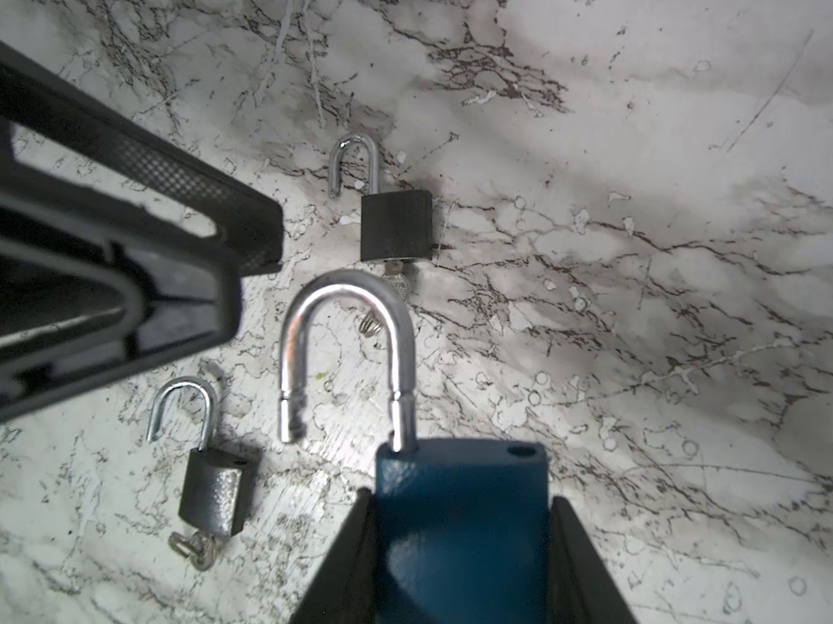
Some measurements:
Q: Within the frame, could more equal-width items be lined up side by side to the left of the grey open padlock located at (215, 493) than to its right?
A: No
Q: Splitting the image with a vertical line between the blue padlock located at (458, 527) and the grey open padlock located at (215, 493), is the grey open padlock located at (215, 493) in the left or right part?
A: Left
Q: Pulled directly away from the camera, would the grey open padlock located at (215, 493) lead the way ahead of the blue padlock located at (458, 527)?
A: Yes
